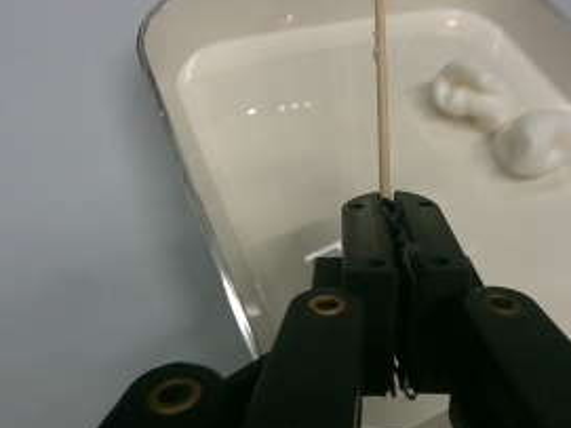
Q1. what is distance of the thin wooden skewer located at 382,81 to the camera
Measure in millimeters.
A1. 157 millimeters

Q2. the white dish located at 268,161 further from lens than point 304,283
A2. yes

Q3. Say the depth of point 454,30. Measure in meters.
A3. 0.180 meters

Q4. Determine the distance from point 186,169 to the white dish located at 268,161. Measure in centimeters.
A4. 3.3 centimeters

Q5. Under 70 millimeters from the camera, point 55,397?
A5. no

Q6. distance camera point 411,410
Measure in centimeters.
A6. 10.2 centimeters

